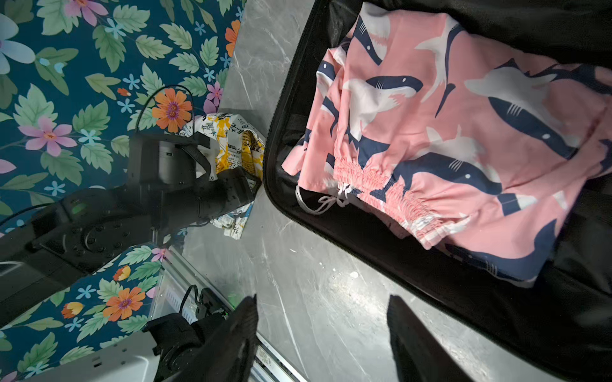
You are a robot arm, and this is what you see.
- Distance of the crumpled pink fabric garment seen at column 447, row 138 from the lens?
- 225 millimetres
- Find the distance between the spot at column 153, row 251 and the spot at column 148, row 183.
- 504 millimetres
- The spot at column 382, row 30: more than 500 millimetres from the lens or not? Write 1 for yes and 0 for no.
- 0
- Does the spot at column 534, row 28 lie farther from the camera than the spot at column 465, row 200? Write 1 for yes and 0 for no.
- 1
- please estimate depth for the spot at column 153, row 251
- 623 millimetres
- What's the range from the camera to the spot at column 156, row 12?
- 493 millimetres
